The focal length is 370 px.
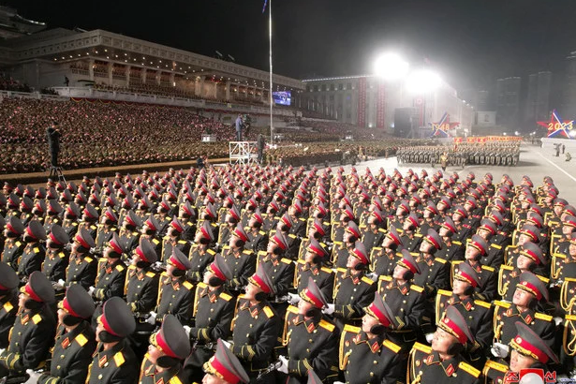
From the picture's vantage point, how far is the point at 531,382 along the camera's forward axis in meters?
2.71

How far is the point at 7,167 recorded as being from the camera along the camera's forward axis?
1615 cm

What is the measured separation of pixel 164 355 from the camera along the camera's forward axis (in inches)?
114

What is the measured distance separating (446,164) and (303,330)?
86.9ft

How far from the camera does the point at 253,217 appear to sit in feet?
26.5

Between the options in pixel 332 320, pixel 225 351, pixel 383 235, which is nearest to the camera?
pixel 225 351

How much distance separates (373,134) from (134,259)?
235ft

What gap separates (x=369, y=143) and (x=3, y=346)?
43.2 metres

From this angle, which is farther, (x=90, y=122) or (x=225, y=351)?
(x=90, y=122)

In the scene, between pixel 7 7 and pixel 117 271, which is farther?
pixel 7 7

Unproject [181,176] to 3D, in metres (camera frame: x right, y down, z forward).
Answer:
(-4.81, -0.70, 16.38)

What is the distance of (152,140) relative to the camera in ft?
99.5

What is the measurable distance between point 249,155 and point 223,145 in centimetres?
732

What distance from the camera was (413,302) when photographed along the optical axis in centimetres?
458

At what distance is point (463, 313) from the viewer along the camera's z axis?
13.8 feet

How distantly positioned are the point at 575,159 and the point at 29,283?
41836 millimetres

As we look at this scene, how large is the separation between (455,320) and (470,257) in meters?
2.69

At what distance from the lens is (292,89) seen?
75011 mm

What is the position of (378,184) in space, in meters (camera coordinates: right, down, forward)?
(3.56, -0.32, 14.41)

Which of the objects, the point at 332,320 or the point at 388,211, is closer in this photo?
the point at 332,320

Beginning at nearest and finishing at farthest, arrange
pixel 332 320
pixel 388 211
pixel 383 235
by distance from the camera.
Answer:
pixel 332 320 < pixel 383 235 < pixel 388 211

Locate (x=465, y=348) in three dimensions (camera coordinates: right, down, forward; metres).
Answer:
(1.80, 1.59, 3.75)

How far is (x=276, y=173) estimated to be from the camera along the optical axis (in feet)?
54.3
